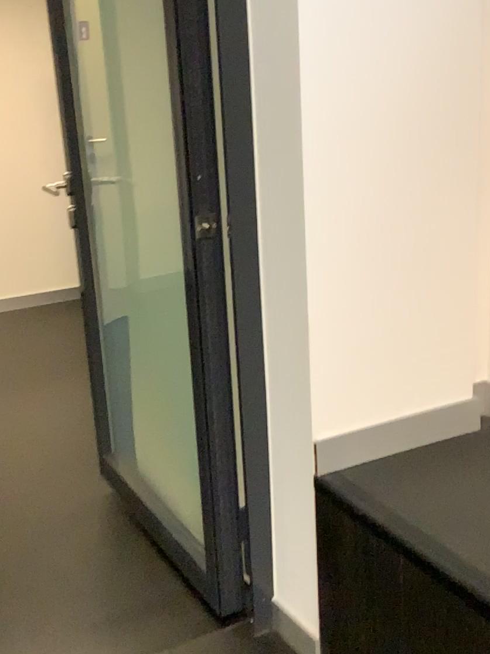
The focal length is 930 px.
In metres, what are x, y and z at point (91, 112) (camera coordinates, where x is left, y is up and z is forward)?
(0.45, 0.63, 2.73)

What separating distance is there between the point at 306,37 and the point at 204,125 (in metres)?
0.36

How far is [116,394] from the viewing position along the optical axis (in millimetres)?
3063

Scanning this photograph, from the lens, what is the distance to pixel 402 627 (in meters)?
1.78

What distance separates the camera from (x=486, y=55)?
77.1 inches

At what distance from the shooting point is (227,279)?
209 centimetres

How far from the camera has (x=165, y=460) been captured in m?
2.68

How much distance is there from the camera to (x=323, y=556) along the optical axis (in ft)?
6.67

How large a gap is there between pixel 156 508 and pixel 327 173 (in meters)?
1.32

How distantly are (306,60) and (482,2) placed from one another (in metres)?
0.46

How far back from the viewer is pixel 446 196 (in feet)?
6.51

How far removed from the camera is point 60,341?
4.94 metres

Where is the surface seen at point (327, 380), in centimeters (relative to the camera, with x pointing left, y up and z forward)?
(-17, -11, 195)

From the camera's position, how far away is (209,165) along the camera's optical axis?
6.64 ft

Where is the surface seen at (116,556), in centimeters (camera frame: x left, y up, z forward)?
(38, -68, 275)
